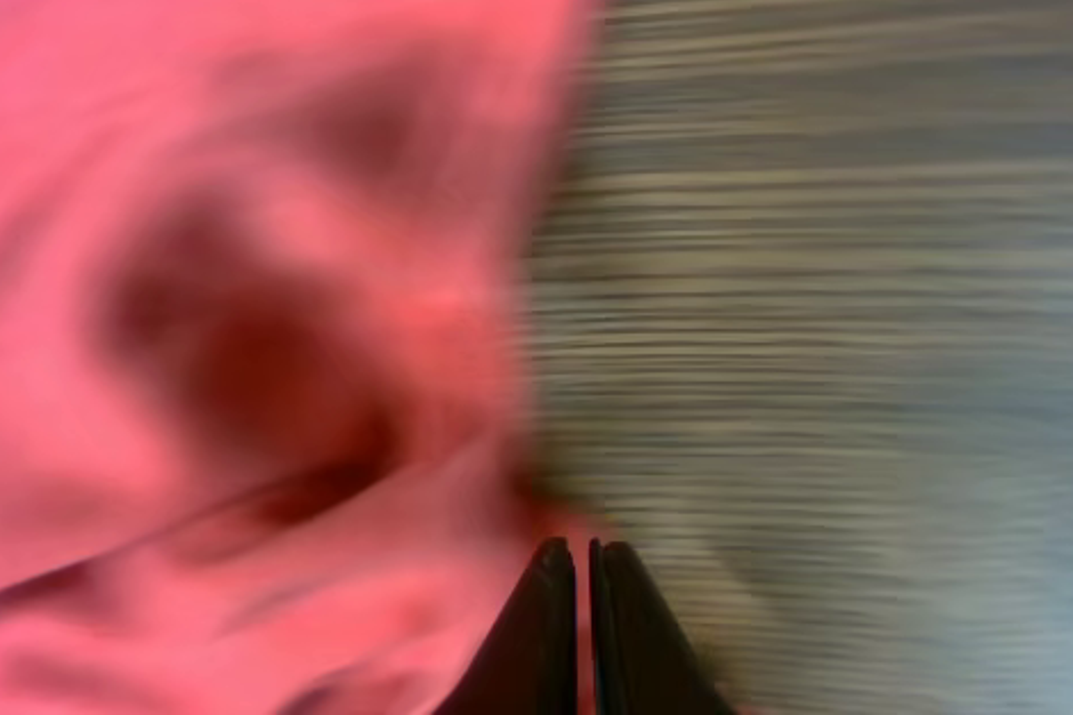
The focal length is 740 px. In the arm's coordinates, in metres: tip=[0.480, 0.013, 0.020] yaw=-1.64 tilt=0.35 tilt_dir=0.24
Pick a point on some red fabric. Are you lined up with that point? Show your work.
Red fabric: pixel (222, 85)
Going straight down, the gripper lands at: (617, 493)
Error right in the image ≈ -0.067 m
Error up in the image ≈ 0.067 m
Image right, in the arm's axes = (cos(yaw), sin(yaw)) = (cos(-1.64), sin(-1.64)) = (-0.069, -0.998)
Image up, in the arm's axes = (-sin(yaw), cos(yaw)) = (0.998, -0.069)
Move = error right × image right + error up × image up = -0.067 × (-0.069, -0.998) + 0.067 × (0.998, -0.069) = (0.071, 0.062) m
Target = tip + move = (0.480, 0.013) + (0.071, 0.062) = (0.551, 0.075) m
Length of the move = √(0.071² + 0.062²) = 0.094 m
Lined up (within 0.02 m)? 0.094 ≥ 0.02, so no
